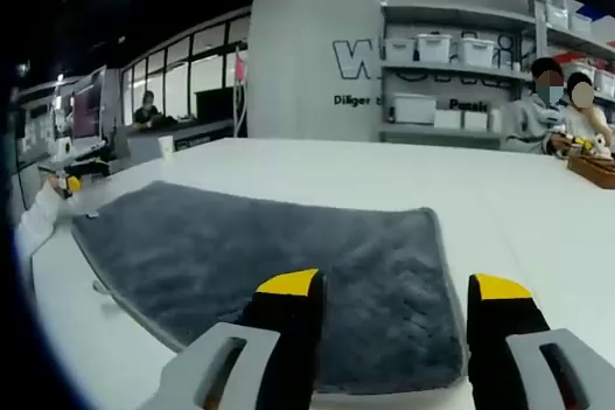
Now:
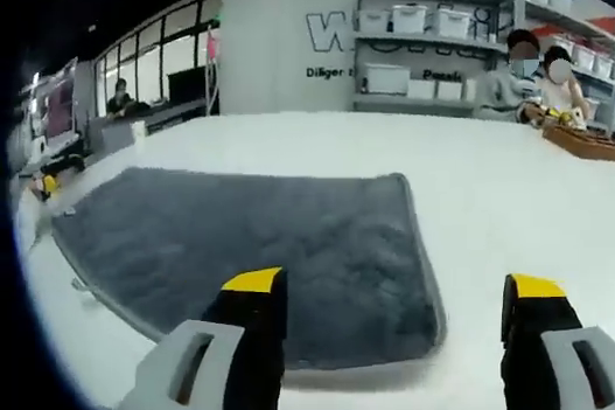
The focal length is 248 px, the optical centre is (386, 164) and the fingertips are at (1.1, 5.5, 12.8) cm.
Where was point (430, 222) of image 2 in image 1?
[456, 254]
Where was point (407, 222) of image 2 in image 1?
[436, 257]
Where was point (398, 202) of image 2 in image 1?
[427, 237]
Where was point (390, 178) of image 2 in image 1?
[418, 212]
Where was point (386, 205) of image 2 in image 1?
[415, 239]
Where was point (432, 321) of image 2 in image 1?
[458, 353]
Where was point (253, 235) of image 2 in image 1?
[283, 261]
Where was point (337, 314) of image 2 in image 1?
[366, 344]
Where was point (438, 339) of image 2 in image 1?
[463, 370]
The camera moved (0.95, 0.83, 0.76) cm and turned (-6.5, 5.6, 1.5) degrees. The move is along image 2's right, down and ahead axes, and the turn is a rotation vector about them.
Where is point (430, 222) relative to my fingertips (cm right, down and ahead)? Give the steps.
In image 1: (456, 254)
Lens distortion: small
Without the rotation = (456, 254) rotated by (6.5, -5.6, -1.5) degrees = (430, 220)
Parallax in y = 220 − 222 = -2 px, too small to triangulate
Depth by eye ≈ 30.0 cm
Right of the camera ≈ 5.4 cm
Down from the camera ≈ 7.3 cm
From the fingertips = (right, down, depth) − fingertips = (5.4, 7.3, 30.0) − (1.1, 5.5, 12.8) = (4.3, 1.8, 17.2) cm
Is that point where the fingertips would close? no
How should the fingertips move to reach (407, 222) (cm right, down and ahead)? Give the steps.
In image 1: (436, 257)
Lens distortion: small
Without the rotation = (436, 257) rotated by (6.5, -5.6, -1.5) degrees = (412, 224)
Parallax in x = 412 − 407 = 5 px, too small to triangulate
Depth by eye ≈ 28.2 cm
Right of the camera ≈ 2.4 cm
Down from the camera ≈ 6.8 cm
From the fingertips = (right, down, depth) − fingertips = (2.4, 6.8, 28.2) − (1.1, 5.5, 12.8) = (1.3, 1.3, 15.4) cm
Is that point where the fingertips would close? no
